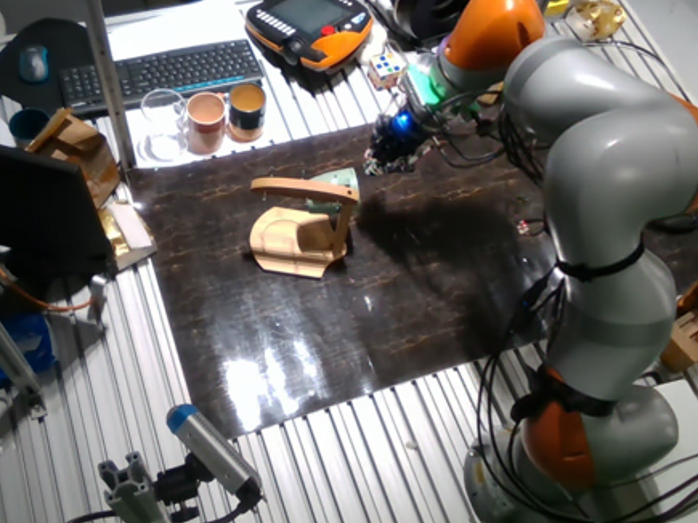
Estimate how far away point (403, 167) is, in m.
1.321
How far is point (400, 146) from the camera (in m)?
1.328
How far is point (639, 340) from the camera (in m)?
0.890
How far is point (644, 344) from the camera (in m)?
0.892
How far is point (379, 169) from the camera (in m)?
1.383
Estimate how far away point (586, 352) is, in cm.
91.9
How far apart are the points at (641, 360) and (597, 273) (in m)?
0.134
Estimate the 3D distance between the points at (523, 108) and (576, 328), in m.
0.299
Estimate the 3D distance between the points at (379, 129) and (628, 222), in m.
0.635
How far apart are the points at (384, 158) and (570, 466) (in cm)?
65.5
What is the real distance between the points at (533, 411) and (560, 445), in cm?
5.5
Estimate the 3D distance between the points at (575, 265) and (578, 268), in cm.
0.5
